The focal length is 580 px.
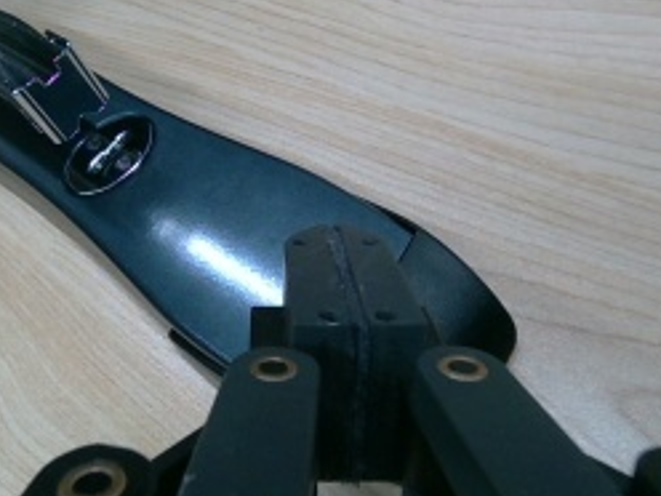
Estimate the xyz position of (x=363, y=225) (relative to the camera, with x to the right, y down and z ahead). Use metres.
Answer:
(0.006, -0.004, 0.109)

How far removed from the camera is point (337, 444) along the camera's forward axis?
7.8 centimetres

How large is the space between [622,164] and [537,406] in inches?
3.55

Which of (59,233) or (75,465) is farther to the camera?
(59,233)

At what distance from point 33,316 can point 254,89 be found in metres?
0.091

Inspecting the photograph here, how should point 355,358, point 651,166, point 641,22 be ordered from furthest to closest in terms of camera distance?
1. point 641,22
2. point 651,166
3. point 355,358

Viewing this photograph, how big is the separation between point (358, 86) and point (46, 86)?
83 millimetres

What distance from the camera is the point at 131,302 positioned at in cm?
14.4

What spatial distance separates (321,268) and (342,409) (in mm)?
22

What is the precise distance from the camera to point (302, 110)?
165mm

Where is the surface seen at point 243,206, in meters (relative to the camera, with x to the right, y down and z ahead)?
(-0.019, -0.009, 0.125)

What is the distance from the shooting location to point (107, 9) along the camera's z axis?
0.712 feet

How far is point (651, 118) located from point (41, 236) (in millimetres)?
162

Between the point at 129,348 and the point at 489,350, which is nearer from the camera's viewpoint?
the point at 489,350

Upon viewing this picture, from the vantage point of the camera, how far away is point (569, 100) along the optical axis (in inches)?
5.82

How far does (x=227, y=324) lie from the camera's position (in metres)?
0.103

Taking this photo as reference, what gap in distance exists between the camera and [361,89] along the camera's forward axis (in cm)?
16.5

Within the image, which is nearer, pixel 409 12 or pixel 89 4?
pixel 409 12

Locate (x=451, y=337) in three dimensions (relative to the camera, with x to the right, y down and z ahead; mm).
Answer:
(19, 14, 93)

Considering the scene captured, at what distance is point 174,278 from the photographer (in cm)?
13.2

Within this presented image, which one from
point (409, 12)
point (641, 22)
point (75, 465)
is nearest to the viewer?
point (75, 465)

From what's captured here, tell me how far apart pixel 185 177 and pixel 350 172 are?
4.2 centimetres

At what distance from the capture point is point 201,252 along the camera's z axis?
0.399 ft
